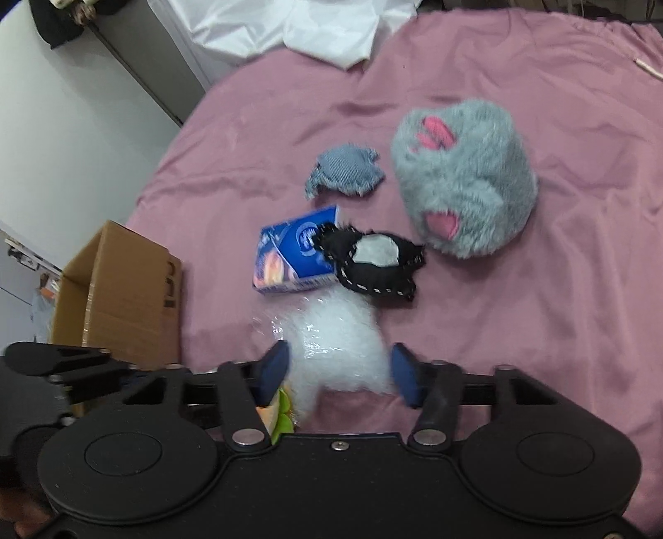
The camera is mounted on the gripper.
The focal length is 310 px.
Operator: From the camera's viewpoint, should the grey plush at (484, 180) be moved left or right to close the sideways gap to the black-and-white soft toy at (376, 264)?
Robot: left
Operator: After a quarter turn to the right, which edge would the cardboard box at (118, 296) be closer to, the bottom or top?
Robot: top
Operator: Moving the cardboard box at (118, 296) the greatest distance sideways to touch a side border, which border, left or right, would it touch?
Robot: right
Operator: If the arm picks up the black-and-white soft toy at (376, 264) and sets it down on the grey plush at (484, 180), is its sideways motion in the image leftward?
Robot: no
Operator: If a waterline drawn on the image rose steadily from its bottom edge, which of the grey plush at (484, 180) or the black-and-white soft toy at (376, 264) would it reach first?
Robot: the black-and-white soft toy
